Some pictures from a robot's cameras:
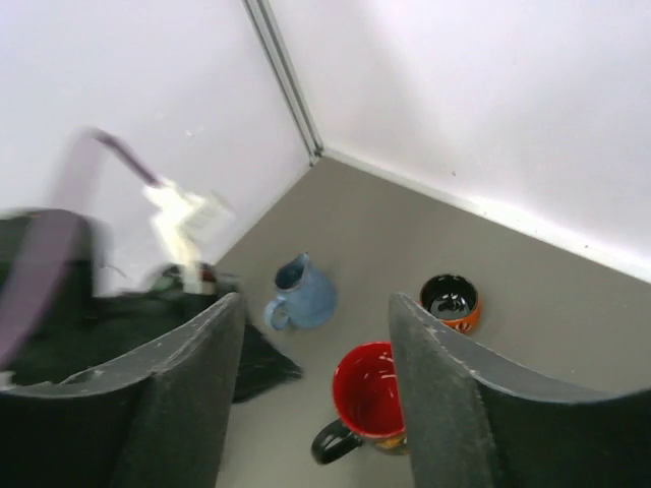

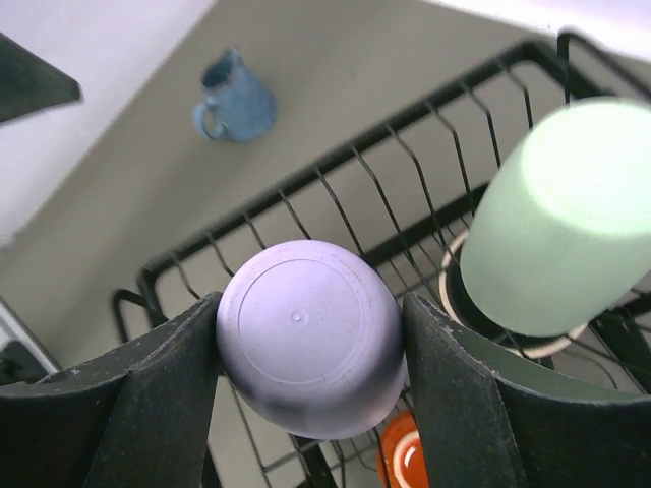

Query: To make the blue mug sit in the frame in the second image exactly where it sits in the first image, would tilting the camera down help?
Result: no
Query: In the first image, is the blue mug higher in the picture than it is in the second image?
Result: no
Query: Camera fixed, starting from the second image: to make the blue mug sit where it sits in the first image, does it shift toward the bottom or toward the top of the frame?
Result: toward the bottom
